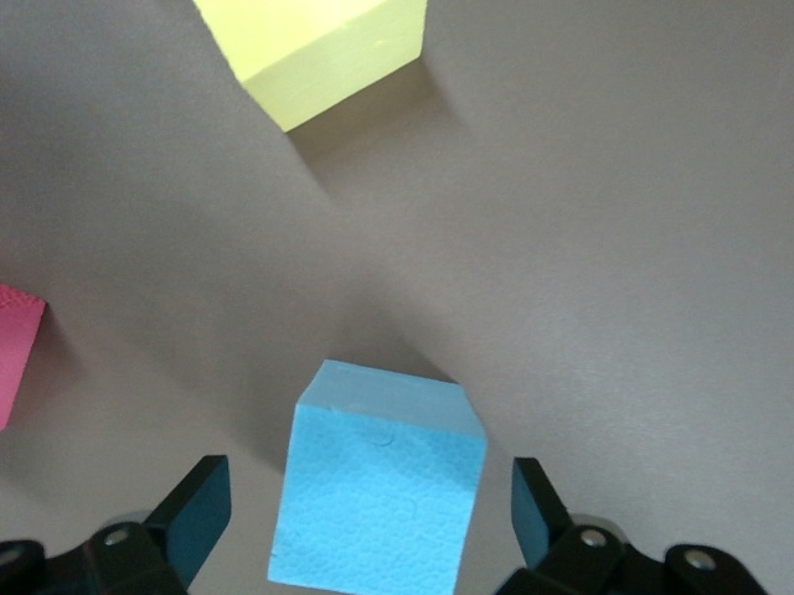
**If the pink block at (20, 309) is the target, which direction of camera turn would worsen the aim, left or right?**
right

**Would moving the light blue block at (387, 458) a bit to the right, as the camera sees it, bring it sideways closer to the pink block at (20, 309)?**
no

